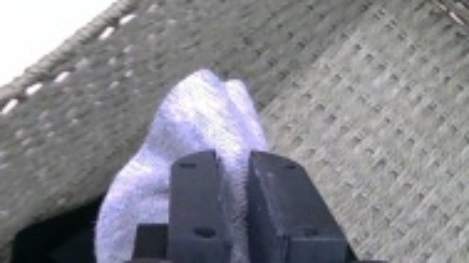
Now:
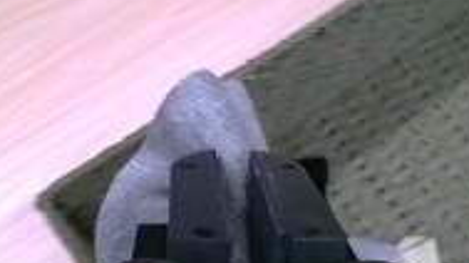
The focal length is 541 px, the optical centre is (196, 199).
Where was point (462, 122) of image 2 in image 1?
[325, 100]
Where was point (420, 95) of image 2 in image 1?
[277, 76]
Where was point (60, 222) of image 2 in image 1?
out of view
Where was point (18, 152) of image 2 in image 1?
out of view
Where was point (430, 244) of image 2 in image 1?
hidden
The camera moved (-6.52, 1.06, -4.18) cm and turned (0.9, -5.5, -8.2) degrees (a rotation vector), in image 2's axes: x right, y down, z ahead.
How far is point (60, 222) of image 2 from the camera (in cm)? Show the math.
In image 1: out of view, so can't triangulate
Depth ≈ 23.8 cm
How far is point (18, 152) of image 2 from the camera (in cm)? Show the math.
In image 1: out of view, so can't triangulate
Depth ≈ 38.0 cm
